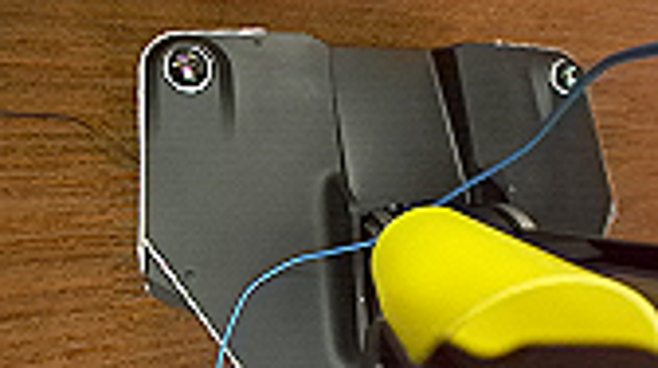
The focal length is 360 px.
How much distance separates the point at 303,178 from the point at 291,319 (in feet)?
0.517

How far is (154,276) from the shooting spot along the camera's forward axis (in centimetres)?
37.0

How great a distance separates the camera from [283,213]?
1.334 ft

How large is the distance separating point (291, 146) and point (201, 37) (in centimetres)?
17.0

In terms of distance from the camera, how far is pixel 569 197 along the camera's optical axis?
0.525 metres

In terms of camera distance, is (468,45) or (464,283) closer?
(464,283)

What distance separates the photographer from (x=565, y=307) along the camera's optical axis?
148 mm

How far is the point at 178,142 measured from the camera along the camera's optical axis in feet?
1.311

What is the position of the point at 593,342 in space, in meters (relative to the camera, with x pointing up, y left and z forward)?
(-0.055, -0.091, 0.123)

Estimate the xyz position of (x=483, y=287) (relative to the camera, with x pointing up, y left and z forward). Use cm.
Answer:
(-4.0, -5.9, 13.6)

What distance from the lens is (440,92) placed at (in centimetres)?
54.1

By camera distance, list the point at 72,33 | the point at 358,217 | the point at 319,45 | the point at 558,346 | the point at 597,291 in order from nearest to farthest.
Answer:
the point at 558,346 → the point at 597,291 → the point at 358,217 → the point at 319,45 → the point at 72,33

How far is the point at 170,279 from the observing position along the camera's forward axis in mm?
366

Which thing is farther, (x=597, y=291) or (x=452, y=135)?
(x=452, y=135)

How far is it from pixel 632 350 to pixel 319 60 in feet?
1.389

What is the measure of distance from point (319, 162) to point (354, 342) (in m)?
0.205

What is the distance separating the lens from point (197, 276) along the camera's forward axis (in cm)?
37.0

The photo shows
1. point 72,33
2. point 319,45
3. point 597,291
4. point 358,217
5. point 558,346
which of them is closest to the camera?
point 558,346

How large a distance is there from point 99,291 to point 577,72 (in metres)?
0.830

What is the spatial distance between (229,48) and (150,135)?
0.140 metres

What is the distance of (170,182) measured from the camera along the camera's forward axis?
0.389m

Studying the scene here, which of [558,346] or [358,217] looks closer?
[558,346]

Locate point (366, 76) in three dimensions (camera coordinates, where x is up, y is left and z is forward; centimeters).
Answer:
(15.9, -5.4, 52.2)
